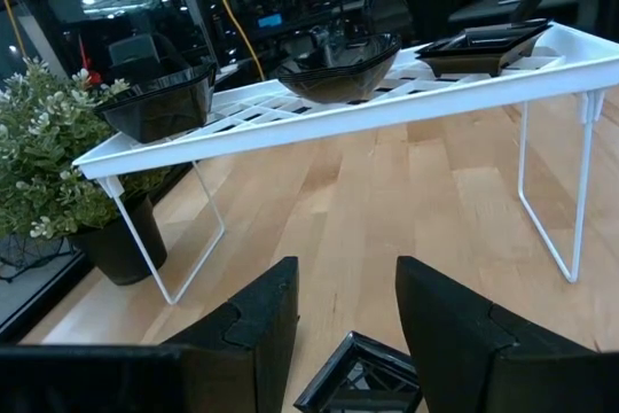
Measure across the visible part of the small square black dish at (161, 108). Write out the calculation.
Physical size ≈ 8.0 cm
Opposite edges: (109, 123), (212, 92)
Apparent size = sqrt((212 - 109)^2 + (123 - 92)^2) = 108 px
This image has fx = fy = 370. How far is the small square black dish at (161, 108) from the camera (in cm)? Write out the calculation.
Depth = focal length * physical size / apparent size = 370 * 8.0 / 108 = 27.4 cm
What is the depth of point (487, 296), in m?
0.270
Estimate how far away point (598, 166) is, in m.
0.369
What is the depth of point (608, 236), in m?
0.289
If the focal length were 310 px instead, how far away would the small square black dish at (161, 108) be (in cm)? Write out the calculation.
Depth = focal length * physical size / apparent size = 310 * 8.0 / 108 = 23.0 cm
